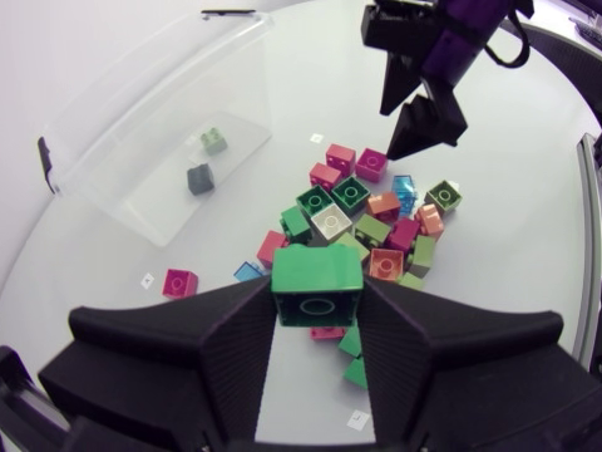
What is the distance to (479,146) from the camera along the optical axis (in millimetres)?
338

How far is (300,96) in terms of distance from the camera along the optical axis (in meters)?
0.44

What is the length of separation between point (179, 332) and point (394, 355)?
4.8 cm

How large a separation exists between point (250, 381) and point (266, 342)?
0.81 inches

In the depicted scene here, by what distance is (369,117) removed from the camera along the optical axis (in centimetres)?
39.0

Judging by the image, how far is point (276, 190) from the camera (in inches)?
13.78

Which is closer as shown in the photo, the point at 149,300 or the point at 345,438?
the point at 345,438

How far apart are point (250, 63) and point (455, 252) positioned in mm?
308

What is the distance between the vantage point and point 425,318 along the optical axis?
5.4 cm

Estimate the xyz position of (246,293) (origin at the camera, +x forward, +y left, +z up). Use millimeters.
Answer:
(78, 15, -19)

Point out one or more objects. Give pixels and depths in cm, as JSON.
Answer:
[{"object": "green brick", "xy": [317, 283], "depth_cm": 9.8}, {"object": "lone pink brick", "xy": [178, 283], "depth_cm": 29.0}]

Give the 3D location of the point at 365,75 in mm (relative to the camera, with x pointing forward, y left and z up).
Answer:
(443, -113, 264)

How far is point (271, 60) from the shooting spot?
1.676 feet

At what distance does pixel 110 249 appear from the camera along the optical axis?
346mm

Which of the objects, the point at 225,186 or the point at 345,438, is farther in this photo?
the point at 225,186

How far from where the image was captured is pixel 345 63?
18.59 inches

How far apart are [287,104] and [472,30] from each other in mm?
324
